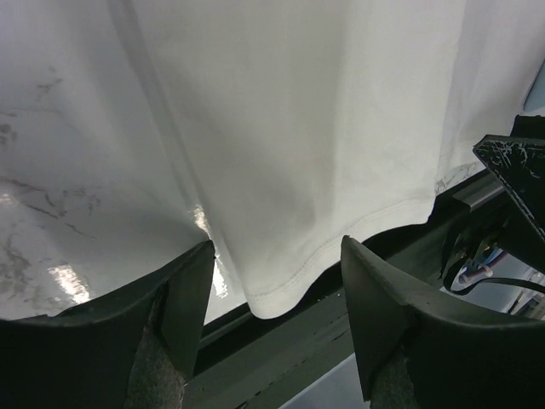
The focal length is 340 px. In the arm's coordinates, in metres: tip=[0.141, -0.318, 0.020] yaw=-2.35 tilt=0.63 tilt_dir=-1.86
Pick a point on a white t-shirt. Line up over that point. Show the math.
White t-shirt: pixel (286, 127)
Where the gripper would land: (263, 237)
Gap right in the image ≈ 0.014 m
Gap up in the image ≈ 0.050 m
Image right, in the arm's axes = (cos(yaw), sin(yaw)) = (cos(-2.35), sin(-2.35)) = (-0.703, -0.711)
Image up, in the arm's axes = (-sin(yaw), cos(yaw)) = (0.711, -0.703)
Move = gap right × image right + gap up × image up = 0.014 × (-0.703, -0.711) + 0.050 × (0.711, -0.703) = (0.026, -0.045) m
Target = tip + move = (0.141, -0.318) + (0.026, -0.045) = (0.167, -0.363) m
Distance to move = √(0.026² + (-0.045)²) = 0.052 m
Lined up before moving (within 0.02 m)? 0.052 ≥ 0.02, so no
